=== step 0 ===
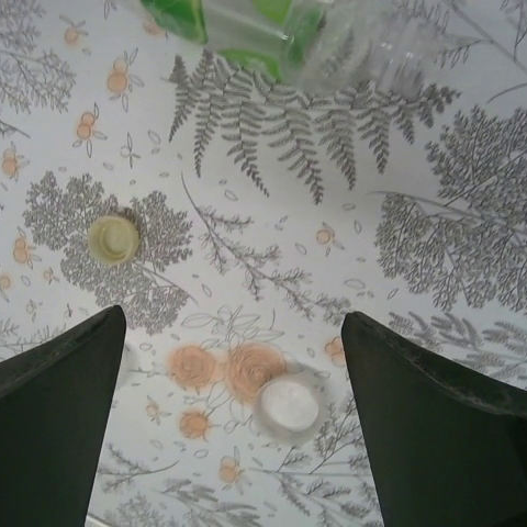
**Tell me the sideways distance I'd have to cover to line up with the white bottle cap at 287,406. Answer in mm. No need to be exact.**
right: 32

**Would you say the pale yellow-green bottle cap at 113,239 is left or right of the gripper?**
left

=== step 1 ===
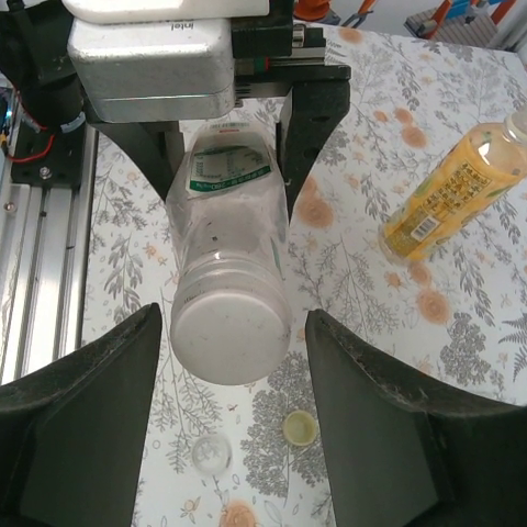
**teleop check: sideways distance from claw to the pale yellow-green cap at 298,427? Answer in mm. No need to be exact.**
right: 59

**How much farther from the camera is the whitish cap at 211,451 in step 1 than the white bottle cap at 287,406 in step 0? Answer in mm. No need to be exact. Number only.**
114

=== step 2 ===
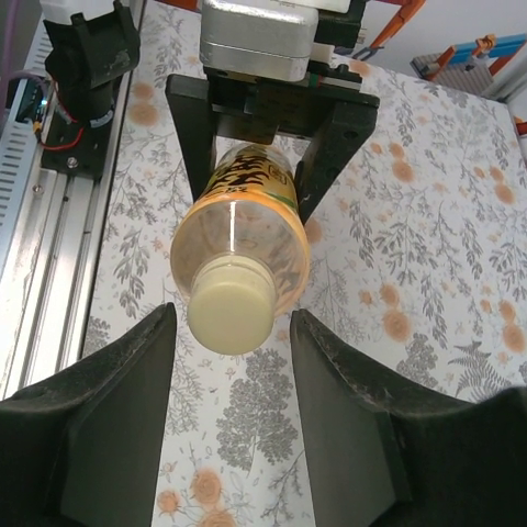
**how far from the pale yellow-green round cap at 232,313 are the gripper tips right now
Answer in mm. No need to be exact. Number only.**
6

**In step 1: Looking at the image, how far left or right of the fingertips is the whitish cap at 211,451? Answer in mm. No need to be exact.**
left: 21

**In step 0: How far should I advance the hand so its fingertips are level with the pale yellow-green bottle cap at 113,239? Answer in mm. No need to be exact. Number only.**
107

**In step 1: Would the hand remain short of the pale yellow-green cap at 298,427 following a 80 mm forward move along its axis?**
no

